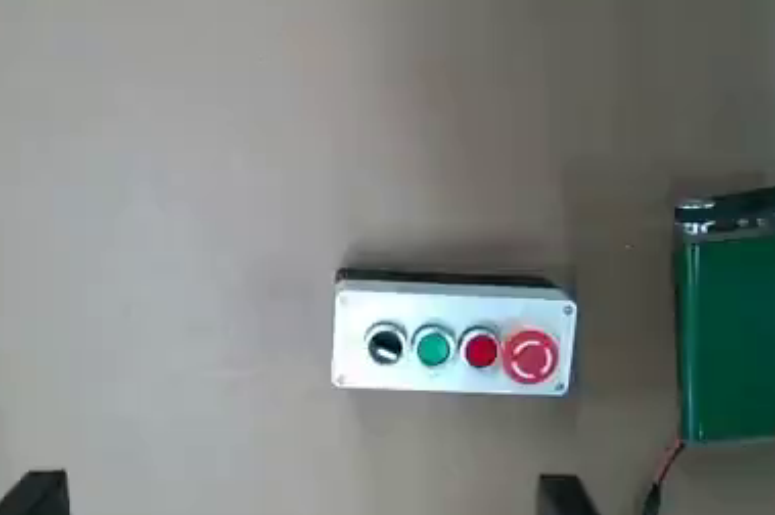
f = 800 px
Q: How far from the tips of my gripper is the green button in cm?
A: 40.0 centimeters
